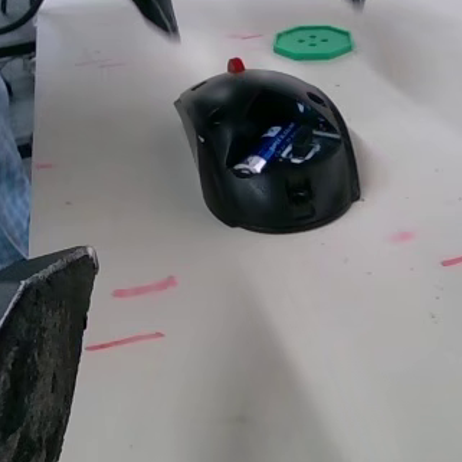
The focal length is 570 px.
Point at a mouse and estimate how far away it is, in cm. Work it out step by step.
Location: (269, 138)
Opposite edges: (198, 166), (344, 122)
Size in the image = √((344 − 198)² + (166 − 122)²) = 152 px
True size ≈ 5.9 cm
Distance = focal length × true size / size in the image = 570 × 5.9 / 152 = 22.1 cm
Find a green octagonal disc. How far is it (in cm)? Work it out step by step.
Location: (304, 43)
Opposite edges: (275, 43), (353, 43)
Size in the image = 353 − 275 = 78 px
True size ≈ 4.7 cm
Distance = focal length × true size / size in the image = 570 × 4.7 / 78 = 34.3 cm
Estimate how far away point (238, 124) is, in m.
0.22
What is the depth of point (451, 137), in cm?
25.5
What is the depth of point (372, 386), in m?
0.15
